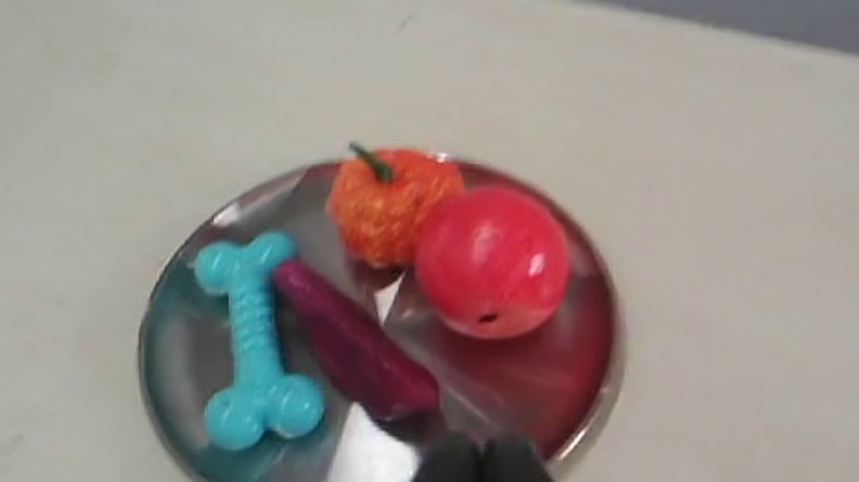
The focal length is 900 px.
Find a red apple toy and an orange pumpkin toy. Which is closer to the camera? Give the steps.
Red apple toy: pixel (492, 247), depth ≈ 44.8 cm
Orange pumpkin toy: pixel (386, 190), depth ≈ 50.9 cm
Comparison: 44.8 < 50.9
Closer to the camera: red apple toy
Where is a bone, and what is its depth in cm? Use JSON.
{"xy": [265, 400], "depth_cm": 45.3}
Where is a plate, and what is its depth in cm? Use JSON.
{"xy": [545, 384], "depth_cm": 47.1}
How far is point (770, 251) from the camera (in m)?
0.531
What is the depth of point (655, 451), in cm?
45.1
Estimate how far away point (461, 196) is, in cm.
47.4
